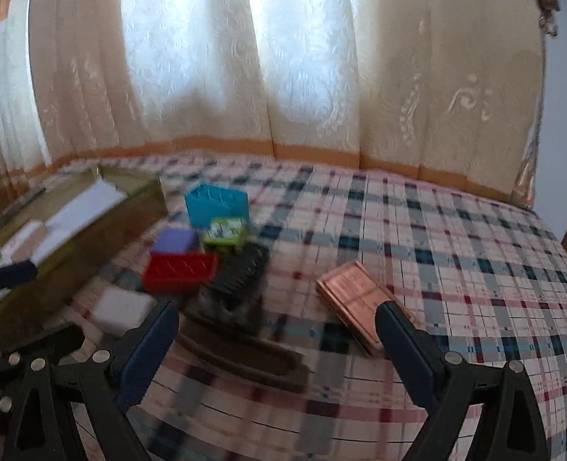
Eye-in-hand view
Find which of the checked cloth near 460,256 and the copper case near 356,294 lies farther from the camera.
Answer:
checked cloth
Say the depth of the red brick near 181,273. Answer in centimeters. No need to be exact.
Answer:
19
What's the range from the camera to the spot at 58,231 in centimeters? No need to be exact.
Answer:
26
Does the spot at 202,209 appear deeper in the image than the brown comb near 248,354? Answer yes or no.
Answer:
Yes.
